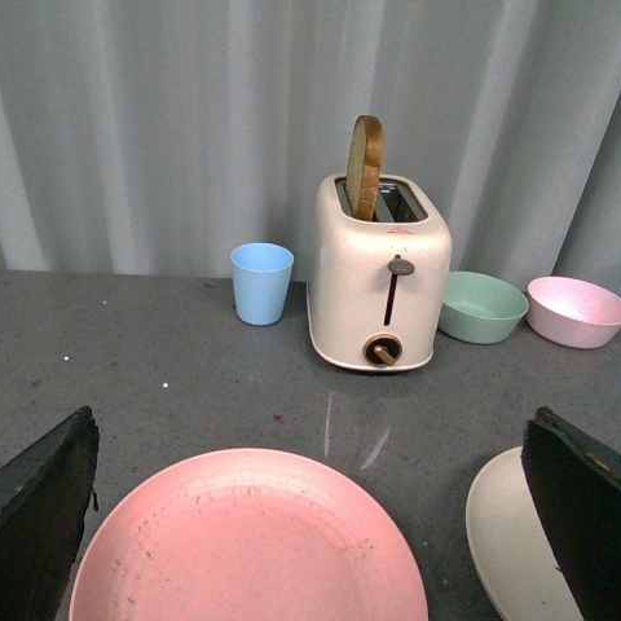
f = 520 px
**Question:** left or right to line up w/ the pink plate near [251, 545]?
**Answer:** left

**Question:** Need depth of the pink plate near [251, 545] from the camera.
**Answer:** around 0.387 m

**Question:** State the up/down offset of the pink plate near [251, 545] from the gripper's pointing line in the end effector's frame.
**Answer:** down 0.272 m

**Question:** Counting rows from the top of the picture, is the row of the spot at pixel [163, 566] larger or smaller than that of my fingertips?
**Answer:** larger

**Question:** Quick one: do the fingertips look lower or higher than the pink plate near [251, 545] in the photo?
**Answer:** higher

